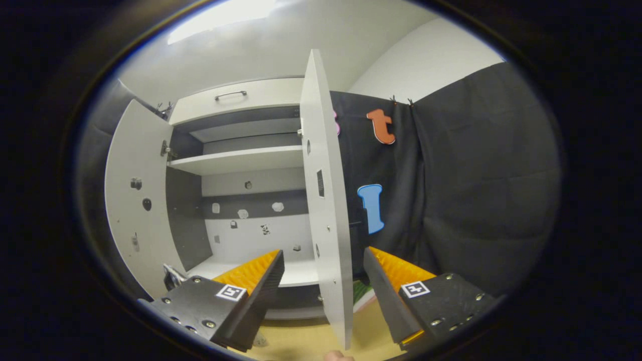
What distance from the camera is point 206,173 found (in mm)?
584

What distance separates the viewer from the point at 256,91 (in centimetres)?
43.3

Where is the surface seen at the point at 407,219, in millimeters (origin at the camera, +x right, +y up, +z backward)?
(539, -252, -897)

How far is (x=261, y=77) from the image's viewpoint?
44.9 cm

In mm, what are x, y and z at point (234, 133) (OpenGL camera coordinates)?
(-380, 250, -595)

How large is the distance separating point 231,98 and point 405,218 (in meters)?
1.119

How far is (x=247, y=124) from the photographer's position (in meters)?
0.528

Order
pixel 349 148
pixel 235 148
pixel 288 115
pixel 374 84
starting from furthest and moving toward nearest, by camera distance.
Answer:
pixel 374 84 → pixel 349 148 → pixel 235 148 → pixel 288 115

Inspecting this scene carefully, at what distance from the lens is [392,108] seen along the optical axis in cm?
101.0

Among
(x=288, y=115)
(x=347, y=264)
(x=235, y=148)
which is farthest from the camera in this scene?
(x=235, y=148)

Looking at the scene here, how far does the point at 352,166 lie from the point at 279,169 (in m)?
0.401

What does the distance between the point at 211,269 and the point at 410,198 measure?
1.132 m

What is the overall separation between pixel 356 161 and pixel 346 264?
784 millimetres

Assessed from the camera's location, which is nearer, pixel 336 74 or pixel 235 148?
pixel 235 148

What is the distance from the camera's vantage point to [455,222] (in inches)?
27.00

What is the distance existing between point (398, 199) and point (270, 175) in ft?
2.482

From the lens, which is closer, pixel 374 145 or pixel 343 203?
pixel 343 203

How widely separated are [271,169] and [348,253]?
64.3cm

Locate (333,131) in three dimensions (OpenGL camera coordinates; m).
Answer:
(0.014, 0.071, -0.181)

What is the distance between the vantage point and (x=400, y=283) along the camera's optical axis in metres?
0.077

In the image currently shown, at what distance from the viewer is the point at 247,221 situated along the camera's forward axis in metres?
0.680

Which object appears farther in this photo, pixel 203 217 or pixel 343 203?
pixel 203 217

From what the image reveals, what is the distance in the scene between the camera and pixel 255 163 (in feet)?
1.825
